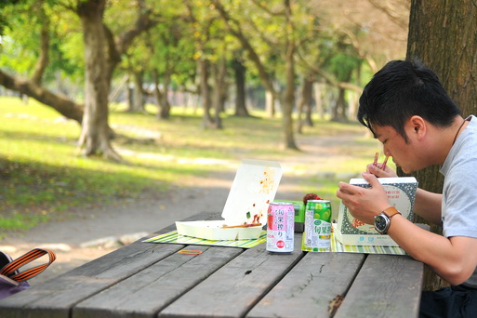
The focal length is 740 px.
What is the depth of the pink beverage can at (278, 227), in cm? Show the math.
Edge pixels: (281, 202), (279, 253)
True size ≈ 21.9 cm
Size in the image = sqrt((281 - 279)^2 + (253 - 202)^2) = 51 px
Distance = focal length * true size / size in the image = 740 * 21.9 / 51 = 317.8 cm
